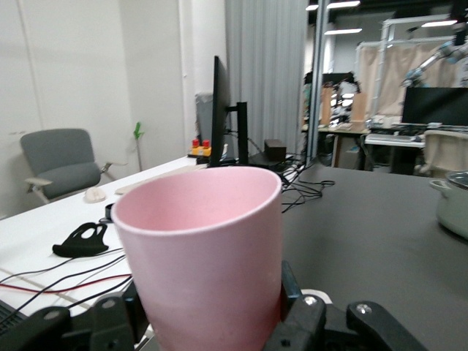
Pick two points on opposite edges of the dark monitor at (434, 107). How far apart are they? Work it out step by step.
Physical size ≈ 28.9 cm
Edges: (434, 88), (434, 121)
Apparent size = 121 − 88 = 33 px
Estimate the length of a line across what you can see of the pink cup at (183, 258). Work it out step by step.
Physical size ≈ 5.8 cm
Edges: (128, 258), (281, 258)
Apparent size = 281 − 128 = 153 px
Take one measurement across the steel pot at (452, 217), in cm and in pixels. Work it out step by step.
Physical size ≈ 15.1 cm
Edges: (448, 172), (448, 229)
Apparent size = 229 − 172 = 57 px
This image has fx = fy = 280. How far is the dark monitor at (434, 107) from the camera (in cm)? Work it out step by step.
Depth = focal length × physical size ÷ apparent size = 280 × 28.9 ÷ 33 = 245.2 cm
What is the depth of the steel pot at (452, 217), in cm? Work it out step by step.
Depth = focal length × physical size ÷ apparent size = 280 × 15.1 ÷ 57 = 74.2 cm
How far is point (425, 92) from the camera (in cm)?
247.8
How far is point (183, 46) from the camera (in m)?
2.245
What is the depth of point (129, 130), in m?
2.660
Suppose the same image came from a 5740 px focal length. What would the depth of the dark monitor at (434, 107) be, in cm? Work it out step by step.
Depth = focal length × physical size ÷ apparent size = 5740 × 28.9 ÷ 33 = 5026.8 cm
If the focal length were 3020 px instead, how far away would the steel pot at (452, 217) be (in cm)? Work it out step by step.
Depth = focal length × physical size ÷ apparent size = 3020 × 15.1 ÷ 57 = 800.0 cm
